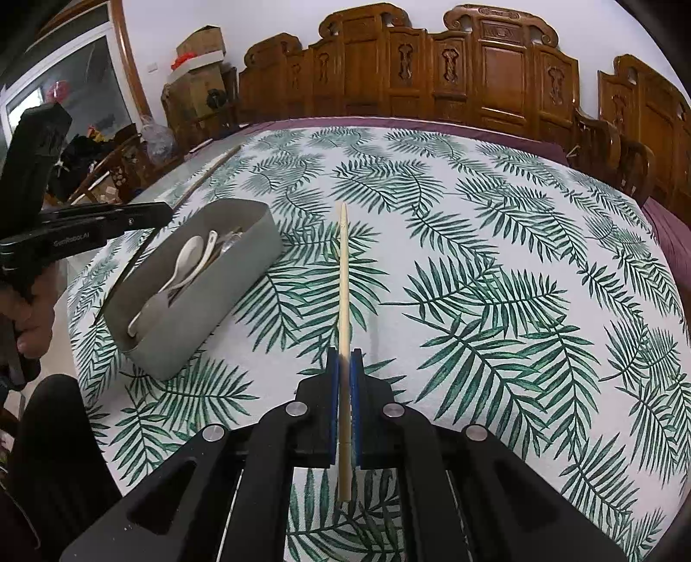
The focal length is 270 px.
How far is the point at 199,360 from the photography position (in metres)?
0.212

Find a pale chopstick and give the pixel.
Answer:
[343,276]

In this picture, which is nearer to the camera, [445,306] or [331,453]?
[331,453]

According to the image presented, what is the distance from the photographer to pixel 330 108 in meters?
1.231

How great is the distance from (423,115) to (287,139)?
753mm

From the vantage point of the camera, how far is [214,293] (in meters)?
0.223

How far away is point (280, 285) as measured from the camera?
25.9cm

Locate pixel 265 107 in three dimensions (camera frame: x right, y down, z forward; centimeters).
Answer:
(-53.9, -126.2, 145.3)

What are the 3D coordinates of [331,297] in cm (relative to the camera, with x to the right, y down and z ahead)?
(-1.1, 0.5, 23.7)

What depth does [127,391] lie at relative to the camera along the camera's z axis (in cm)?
19.4

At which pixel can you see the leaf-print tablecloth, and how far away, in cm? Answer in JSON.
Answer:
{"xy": [496, 268], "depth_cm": 22.9}

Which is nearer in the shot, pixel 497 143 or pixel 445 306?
pixel 445 306

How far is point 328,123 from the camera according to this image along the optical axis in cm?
111.8

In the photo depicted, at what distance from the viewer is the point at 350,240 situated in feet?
0.938

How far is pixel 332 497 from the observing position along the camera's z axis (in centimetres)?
12.9

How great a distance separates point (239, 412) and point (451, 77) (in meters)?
1.346

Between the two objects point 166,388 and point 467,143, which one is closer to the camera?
point 166,388

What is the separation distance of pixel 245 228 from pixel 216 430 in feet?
0.982
